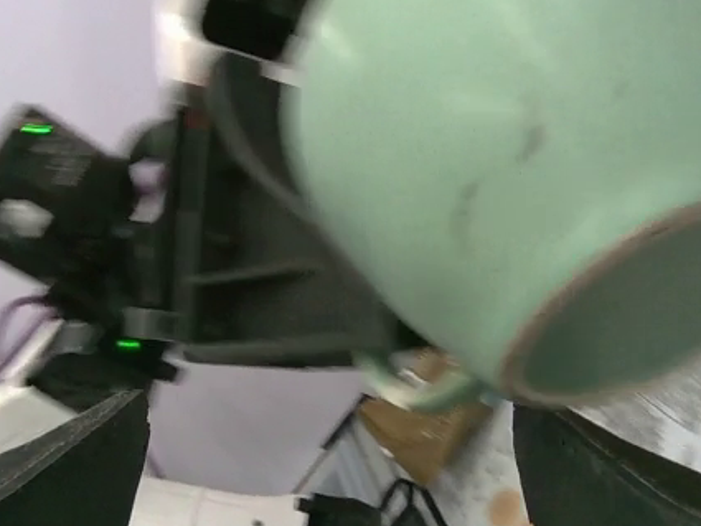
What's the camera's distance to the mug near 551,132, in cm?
The depth of the mug near 551,132 is 7.8 centimeters.

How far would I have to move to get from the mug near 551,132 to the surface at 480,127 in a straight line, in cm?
A string stretched from the mug near 551,132 to the surface at 480,127 would measure 0.9 centimeters.

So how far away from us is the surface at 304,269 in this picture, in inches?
The surface at 304,269 sits 6.9 inches from the camera.

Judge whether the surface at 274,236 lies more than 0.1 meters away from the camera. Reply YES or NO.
YES

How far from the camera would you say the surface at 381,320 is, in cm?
The surface at 381,320 is at a depth of 14.8 centimeters.

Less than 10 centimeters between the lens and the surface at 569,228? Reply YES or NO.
YES

